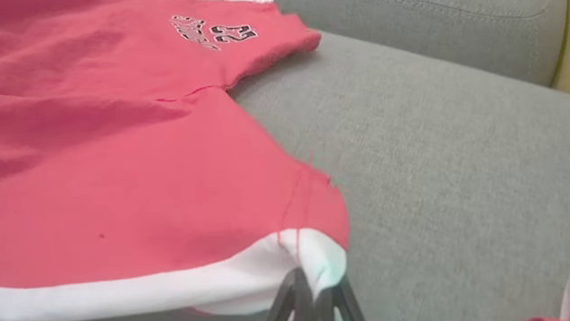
Input: Please estimate how far the surface at <551, 248> lies from the surface at <150, 134>.
Output: 8.8 inches.
Input: Determine whether the surface at <150, 134> or the surface at <42, 218> is closer to the camera.
Output: The surface at <42, 218>.
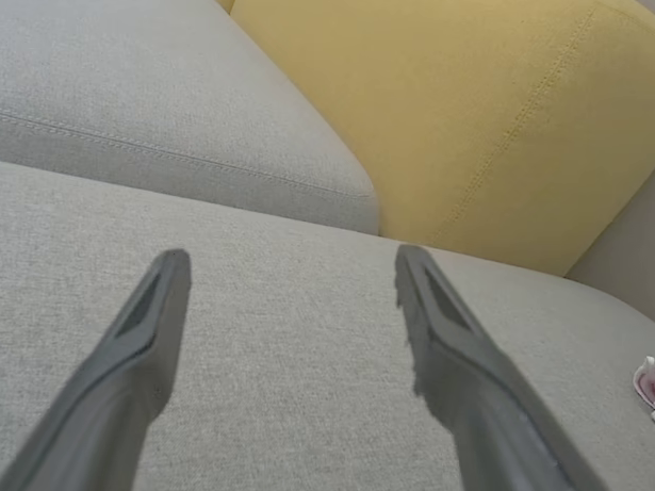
Input: Please estimate how far the yellow back cushion located at <459, 78> lies from the surface at <218, 209>.
Output: 16.8 inches.
Input: Determine whether the surface at <166, 179> or the surface at <435, 138> is closer to the camera.
Output: The surface at <166, 179>.
